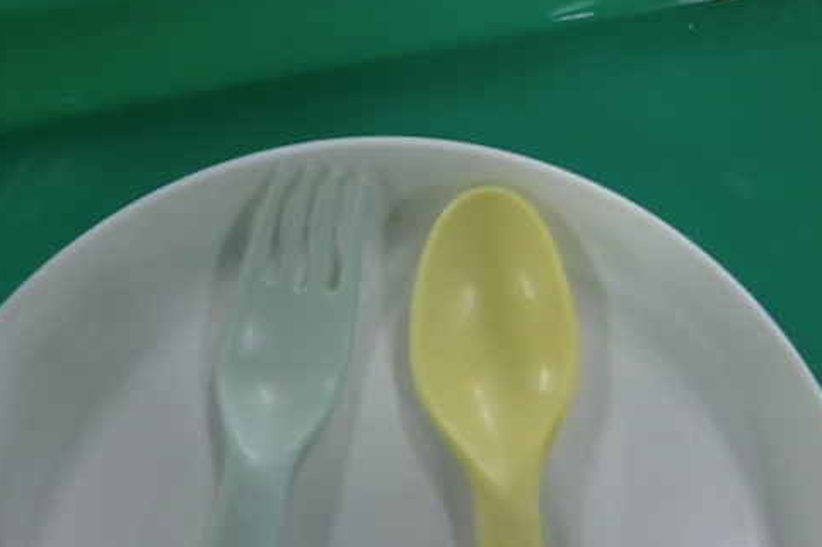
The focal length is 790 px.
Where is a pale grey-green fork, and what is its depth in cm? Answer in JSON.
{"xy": [278, 343], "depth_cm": 15.7}
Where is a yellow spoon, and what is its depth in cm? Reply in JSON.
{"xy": [493, 343], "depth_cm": 15.6}
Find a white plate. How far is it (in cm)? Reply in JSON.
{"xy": [713, 443], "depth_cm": 16.5}
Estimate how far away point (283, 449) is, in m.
0.155
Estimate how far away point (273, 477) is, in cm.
15.5
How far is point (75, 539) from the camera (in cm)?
15.9
